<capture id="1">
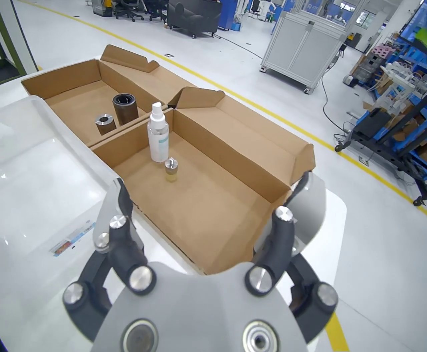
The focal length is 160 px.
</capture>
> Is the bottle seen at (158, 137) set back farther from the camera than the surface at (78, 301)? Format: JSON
{"estimate": true}
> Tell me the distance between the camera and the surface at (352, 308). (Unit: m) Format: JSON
{"estimate_m": 0.76}
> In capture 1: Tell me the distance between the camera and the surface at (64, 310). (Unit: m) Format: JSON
{"estimate_m": 0.20}
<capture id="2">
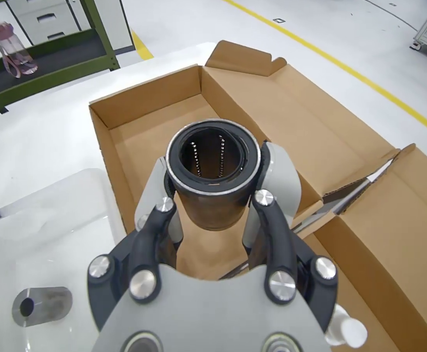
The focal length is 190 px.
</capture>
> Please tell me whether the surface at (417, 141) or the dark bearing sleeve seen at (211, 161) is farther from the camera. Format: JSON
{"estimate": "surface at (417, 141)"}
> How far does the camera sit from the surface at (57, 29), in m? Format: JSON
{"estimate_m": 1.26}
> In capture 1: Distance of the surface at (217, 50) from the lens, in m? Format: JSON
{"estimate_m": 3.08}
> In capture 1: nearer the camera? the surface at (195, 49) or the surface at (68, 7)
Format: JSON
{"estimate": "surface at (195, 49)"}
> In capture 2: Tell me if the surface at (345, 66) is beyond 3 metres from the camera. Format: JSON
{"estimate": false}
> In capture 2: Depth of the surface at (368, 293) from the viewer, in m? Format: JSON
{"estimate_m": 0.21}
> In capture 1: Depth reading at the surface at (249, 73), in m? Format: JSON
{"estimate_m": 2.59}
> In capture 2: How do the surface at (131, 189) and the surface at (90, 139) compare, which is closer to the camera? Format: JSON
{"estimate": "surface at (131, 189)"}
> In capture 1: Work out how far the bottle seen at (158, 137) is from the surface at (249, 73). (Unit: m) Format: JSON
{"estimate_m": 2.86}
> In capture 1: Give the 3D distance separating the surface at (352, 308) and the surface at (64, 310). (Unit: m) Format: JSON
{"estimate_m": 1.28}
